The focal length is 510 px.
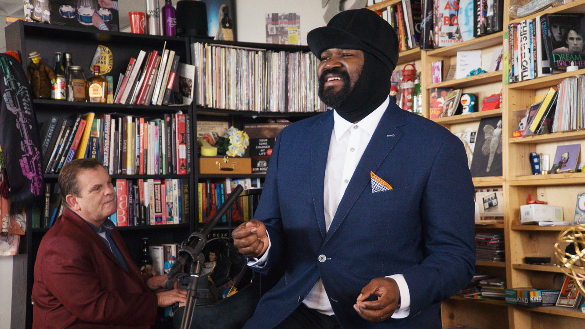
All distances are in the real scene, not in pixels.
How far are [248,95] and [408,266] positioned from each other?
7.31 ft

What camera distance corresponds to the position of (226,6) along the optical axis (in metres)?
3.57

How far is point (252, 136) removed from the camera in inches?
138

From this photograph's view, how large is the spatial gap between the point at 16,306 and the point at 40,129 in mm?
995

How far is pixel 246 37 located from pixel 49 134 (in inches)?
69.0

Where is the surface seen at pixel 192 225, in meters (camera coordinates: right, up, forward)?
(-0.62, -0.38, 3.18)

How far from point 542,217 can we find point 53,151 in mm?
2718

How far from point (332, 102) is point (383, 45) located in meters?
0.23

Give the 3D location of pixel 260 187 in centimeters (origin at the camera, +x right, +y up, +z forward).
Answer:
(-21, -15, 343)

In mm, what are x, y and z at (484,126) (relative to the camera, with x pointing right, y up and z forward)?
(1184, 232, 3158)

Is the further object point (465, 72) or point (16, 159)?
point (465, 72)

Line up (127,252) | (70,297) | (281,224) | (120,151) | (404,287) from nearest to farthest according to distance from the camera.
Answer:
(404,287) < (281,224) < (70,297) < (127,252) < (120,151)

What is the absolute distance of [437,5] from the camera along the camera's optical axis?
3.17 meters

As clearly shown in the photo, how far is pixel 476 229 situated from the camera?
3.19m

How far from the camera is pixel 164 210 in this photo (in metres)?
3.15

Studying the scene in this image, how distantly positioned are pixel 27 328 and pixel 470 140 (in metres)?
2.78

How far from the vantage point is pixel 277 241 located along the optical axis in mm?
1479

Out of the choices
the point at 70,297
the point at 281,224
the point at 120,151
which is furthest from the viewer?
the point at 120,151

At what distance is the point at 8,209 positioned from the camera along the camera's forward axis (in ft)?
8.80

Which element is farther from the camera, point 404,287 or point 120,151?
point 120,151

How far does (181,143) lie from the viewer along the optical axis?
125 inches

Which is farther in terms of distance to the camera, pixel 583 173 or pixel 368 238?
pixel 583 173

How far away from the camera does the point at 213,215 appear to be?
1.05 metres
